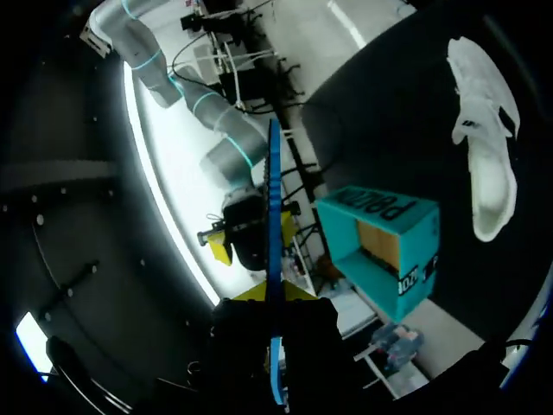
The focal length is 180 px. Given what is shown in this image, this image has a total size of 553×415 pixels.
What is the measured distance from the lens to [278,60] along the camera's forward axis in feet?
6.331

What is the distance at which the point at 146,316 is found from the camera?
6.263ft

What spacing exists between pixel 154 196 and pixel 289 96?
2459 millimetres

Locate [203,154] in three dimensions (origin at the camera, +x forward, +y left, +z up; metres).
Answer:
(2.718, 1.227, 0.961)

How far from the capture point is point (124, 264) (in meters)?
1.932

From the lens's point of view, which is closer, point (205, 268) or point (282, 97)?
point (282, 97)

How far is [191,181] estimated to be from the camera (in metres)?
2.787

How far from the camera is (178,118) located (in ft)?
8.105

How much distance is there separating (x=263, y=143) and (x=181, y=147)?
2.902 meters

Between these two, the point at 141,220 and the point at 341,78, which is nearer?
the point at 341,78

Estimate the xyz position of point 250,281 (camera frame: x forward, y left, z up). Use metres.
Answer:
(3.450, 0.561, -1.375)

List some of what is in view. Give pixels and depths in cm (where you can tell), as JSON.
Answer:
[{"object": "insole", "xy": [274, 199]}, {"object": "open teal shoebox", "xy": [389, 251], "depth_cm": 53.6}]

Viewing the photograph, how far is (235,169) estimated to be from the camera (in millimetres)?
371

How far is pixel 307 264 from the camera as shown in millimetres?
3610

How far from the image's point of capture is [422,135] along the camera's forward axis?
262 mm

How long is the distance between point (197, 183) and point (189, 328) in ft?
9.173

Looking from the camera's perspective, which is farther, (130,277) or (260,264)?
(130,277)

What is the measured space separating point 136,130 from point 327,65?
2.812m
